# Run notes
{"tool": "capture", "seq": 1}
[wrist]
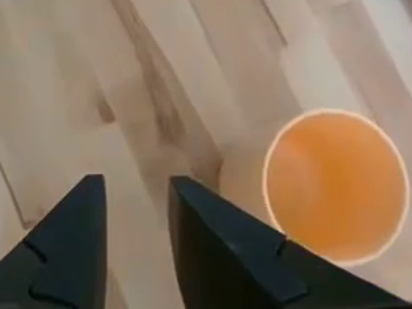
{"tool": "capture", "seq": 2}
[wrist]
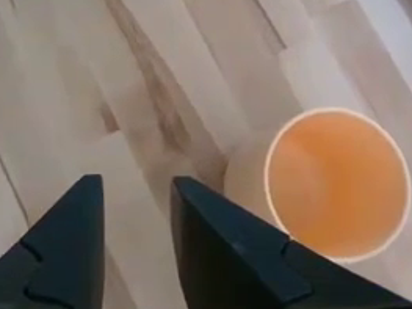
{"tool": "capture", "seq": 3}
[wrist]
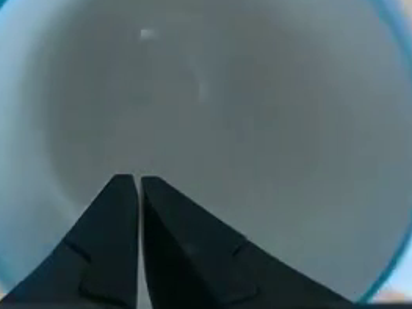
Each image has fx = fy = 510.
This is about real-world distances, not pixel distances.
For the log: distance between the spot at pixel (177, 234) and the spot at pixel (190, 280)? 0.8 centimetres.
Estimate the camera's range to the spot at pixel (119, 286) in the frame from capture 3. 6.3 centimetres.
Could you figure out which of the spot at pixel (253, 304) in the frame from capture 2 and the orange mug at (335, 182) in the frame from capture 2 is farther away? The orange mug at (335, 182) in the frame from capture 2.
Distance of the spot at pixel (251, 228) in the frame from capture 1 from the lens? 8.5 centimetres.
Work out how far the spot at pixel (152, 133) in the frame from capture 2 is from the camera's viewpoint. 37.4 centimetres.
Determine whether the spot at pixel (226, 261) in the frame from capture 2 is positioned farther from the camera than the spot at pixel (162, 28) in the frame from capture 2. No.
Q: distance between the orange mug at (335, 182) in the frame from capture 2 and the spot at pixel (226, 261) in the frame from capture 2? 30.3 centimetres.
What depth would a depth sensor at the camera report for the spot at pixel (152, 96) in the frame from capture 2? 37.7 centimetres.
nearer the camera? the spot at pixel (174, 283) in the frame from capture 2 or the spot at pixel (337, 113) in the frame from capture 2 The spot at pixel (337, 113) in the frame from capture 2.
